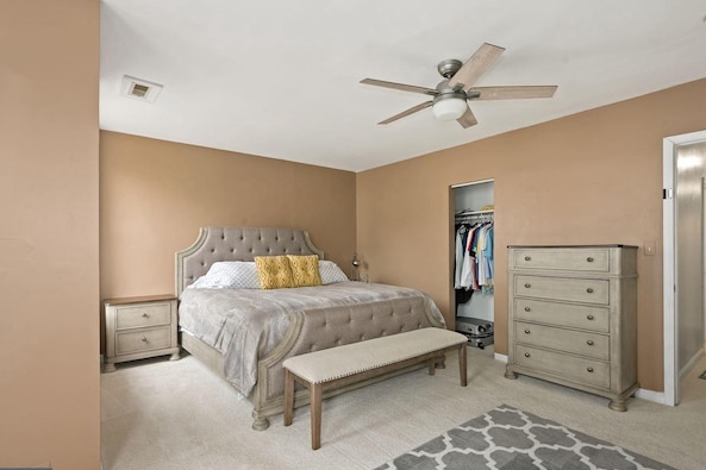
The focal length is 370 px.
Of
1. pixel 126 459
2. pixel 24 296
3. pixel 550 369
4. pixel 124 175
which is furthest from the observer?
pixel 124 175

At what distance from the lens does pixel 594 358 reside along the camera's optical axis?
116 inches

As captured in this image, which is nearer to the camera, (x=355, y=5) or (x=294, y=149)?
(x=355, y=5)

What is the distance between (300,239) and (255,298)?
2028 mm

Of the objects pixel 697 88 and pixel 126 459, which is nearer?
pixel 126 459

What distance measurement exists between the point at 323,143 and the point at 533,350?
3.17 metres

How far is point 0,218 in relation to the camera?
165 centimetres

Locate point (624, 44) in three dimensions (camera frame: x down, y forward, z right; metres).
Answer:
(-1.19, 2.33, 1.70)

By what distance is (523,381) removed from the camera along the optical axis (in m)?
3.39

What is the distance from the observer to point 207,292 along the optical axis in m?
3.83

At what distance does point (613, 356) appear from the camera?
2.84 meters

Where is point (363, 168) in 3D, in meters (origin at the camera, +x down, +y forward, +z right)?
(-1.06, 5.85, 0.17)

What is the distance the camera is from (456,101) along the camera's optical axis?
2432 mm

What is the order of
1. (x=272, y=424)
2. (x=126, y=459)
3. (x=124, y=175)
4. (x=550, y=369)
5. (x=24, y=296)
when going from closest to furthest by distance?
(x=24, y=296) < (x=126, y=459) < (x=272, y=424) < (x=550, y=369) < (x=124, y=175)

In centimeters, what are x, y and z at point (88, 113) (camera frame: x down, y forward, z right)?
(-62, 187, -134)

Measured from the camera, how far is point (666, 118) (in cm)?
297

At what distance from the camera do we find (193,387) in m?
3.24

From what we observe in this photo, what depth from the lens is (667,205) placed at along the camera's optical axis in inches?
115

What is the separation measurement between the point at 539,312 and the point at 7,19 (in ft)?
13.1

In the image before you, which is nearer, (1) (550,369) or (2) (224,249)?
(1) (550,369)

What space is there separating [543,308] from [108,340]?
4.14 meters

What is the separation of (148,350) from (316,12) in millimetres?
3586

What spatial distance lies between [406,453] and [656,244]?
2.60m
